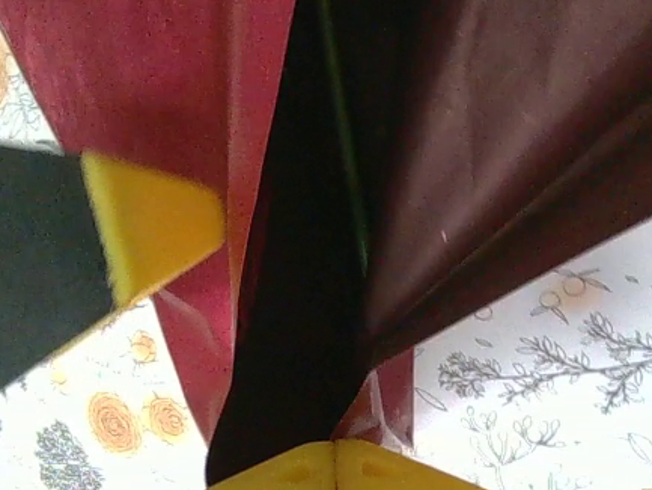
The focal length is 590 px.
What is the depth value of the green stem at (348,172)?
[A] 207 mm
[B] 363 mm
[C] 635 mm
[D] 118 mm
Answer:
[A]
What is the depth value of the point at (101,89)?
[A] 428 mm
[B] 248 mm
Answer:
[B]
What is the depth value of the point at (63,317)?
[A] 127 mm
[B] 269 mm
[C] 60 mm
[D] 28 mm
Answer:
[A]
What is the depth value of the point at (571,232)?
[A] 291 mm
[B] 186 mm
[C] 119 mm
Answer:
[B]
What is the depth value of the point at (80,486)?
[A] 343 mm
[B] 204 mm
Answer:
[A]
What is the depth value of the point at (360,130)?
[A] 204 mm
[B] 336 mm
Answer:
[A]
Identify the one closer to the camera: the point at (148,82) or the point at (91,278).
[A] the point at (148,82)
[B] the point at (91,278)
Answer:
[B]
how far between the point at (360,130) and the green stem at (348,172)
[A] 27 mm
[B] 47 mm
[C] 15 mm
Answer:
[C]
